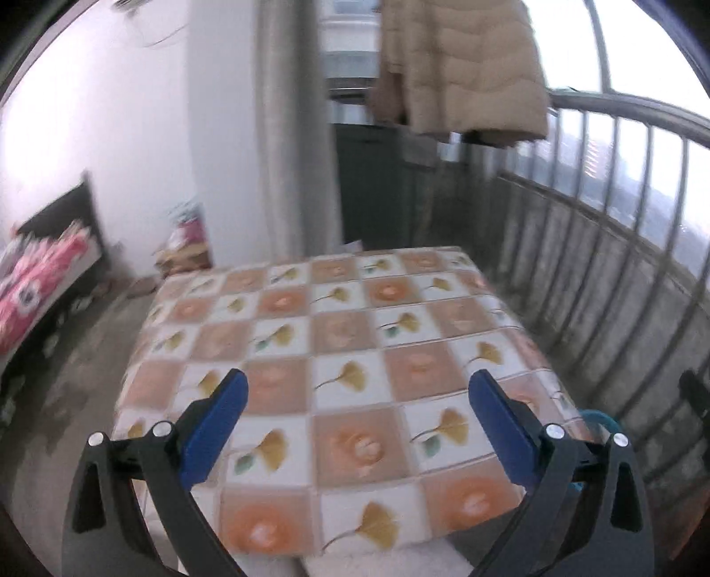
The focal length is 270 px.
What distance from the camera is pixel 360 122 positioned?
1346mm

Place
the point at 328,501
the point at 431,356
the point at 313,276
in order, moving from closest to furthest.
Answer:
the point at 328,501, the point at 431,356, the point at 313,276

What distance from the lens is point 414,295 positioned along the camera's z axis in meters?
0.486

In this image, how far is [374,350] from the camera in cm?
37.7

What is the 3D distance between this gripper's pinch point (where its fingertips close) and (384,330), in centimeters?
28.4

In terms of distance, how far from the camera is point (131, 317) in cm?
126.7

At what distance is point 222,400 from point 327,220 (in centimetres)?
96.8

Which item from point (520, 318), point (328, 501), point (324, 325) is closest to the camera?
point (328, 501)

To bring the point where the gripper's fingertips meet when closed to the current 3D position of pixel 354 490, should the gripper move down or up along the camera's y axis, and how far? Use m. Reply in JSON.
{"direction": "down", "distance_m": 0.148}

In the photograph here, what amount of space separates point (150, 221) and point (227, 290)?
1540mm

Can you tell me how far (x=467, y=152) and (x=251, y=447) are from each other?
1.813 meters

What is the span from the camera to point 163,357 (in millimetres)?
360

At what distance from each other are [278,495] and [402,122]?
1152 millimetres

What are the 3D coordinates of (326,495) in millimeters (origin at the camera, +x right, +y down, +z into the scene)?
(-27, 187, 210)

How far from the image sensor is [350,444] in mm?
260

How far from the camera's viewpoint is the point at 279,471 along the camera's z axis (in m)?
0.231

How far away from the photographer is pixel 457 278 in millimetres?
527

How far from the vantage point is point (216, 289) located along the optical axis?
533 millimetres

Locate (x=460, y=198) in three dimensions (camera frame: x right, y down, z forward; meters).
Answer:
(0.701, -0.659, 1.621)

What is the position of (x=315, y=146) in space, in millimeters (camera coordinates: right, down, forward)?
(-140, -545, 869)

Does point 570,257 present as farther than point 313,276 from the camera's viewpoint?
Yes

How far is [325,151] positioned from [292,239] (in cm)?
34.8

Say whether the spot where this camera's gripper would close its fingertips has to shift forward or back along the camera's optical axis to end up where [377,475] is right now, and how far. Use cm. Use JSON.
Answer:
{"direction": "forward", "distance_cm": 9.6}

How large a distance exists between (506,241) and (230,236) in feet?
4.399

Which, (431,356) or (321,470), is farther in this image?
(431,356)

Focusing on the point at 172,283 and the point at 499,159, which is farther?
the point at 499,159

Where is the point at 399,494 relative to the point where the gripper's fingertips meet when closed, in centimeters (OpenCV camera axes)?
(4.3, 15.1, 7.7)
